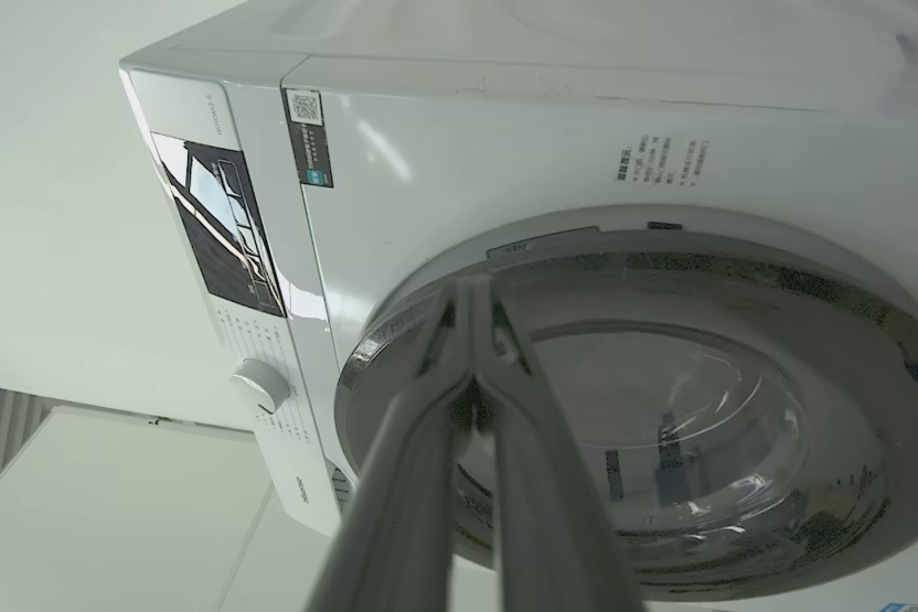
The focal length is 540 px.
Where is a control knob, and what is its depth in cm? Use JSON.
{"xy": [258, 387], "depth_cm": 50.9}
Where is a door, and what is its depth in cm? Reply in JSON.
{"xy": [915, 382], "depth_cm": 32.7}
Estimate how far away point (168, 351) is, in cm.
147.1
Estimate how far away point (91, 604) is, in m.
1.24
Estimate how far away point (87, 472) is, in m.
1.53
